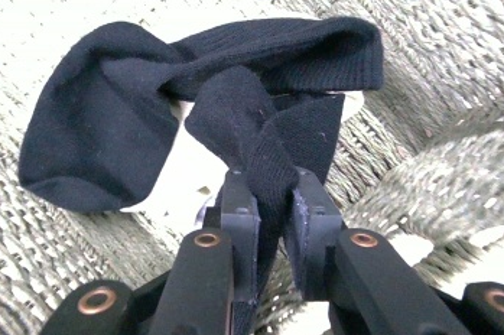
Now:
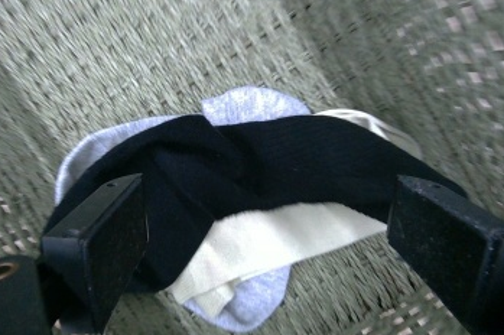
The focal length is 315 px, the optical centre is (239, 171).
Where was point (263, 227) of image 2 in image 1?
hidden
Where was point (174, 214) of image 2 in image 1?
[136, 132]
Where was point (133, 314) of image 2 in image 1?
[122, 245]
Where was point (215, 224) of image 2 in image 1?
[178, 139]
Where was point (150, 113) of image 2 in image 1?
hidden
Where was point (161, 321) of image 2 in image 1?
[148, 248]
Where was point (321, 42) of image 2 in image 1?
out of view
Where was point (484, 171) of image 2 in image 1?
[421, 48]
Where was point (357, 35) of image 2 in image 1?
out of view
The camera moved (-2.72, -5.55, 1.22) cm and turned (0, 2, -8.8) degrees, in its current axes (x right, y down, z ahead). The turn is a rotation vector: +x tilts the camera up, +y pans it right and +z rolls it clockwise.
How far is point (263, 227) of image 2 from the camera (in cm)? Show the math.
Same point in image 1: hidden, so can't triangulate
Estimated depth ~ 17.9 cm
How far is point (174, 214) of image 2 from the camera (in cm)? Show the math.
Same point in image 1: (136, 132)
Lens distortion: small
Corrected for the turn = (136, 132) rotated by (0, -2, 8.8) degrees = (131, 115)
Parallax in y = 115 - 214 = -99 px
Pixels from centre = 115 - 171 = -56 px
Depth = (focal length * move down - pixels from centre * move ahead) / parallax = (315 * (-5.55) - (-56) * 1.22) / (-99) = (-1748.25 - (-68.32)) / (-99) = -1679.93 / (-99) = 17.0 cm
